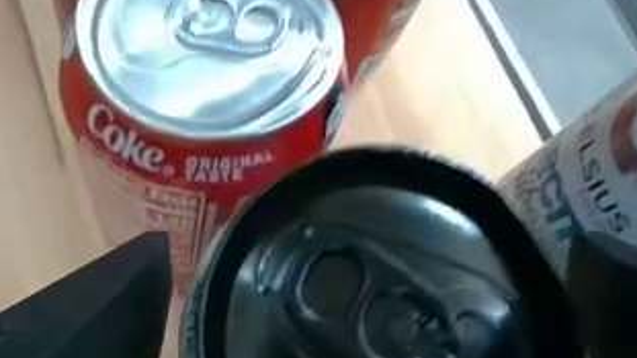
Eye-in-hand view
Give me the direct distance from the spot at pixel <531, 217> to the spot at pixel <592, 115>. I need it in m. A rough figure will do.
Around 0.04m.
Let me check the distance from the tall black-topped beverage can at <384, 324> to the spot at pixel <54, 219>. I need it in m. A rough figure will do.
Around 0.23m.
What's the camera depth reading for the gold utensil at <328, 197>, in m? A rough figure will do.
No gold utensil visible.
